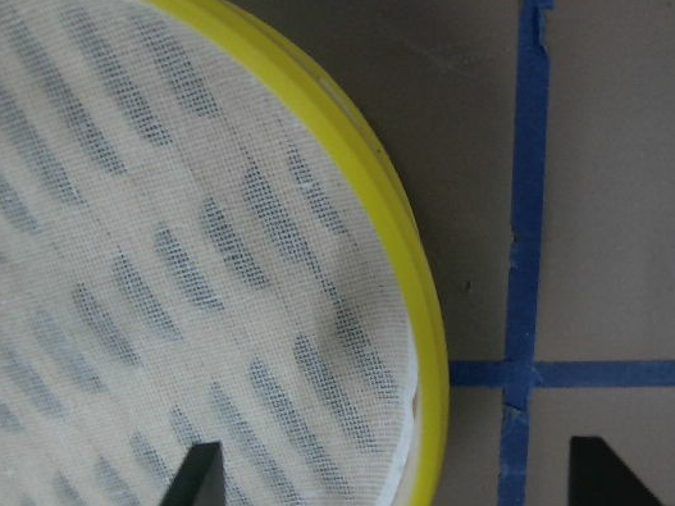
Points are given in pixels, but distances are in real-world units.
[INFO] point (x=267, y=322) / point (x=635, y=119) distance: 12.6 centimeters
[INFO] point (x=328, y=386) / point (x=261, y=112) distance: 8.3 centimeters
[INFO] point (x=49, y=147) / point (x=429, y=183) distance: 11.1 centimeters
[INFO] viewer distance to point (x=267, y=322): 17.7 centimeters
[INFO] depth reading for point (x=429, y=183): 18.6 centimeters
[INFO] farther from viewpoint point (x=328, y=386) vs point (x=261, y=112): point (x=328, y=386)
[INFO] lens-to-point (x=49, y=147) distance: 16.6 centimeters
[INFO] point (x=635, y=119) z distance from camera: 17.7 centimeters
